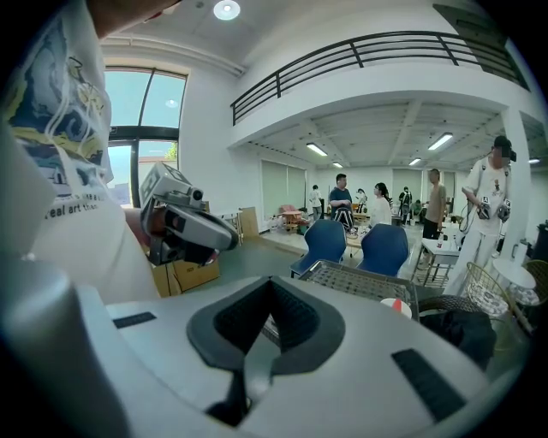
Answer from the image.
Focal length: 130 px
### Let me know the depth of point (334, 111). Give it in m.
1.91

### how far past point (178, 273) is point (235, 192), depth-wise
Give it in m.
2.22

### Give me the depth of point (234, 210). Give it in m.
3.33

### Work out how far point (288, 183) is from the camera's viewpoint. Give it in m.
5.37

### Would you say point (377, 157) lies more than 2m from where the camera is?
yes

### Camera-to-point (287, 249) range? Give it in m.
2.90

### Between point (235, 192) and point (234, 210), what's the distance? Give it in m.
0.55

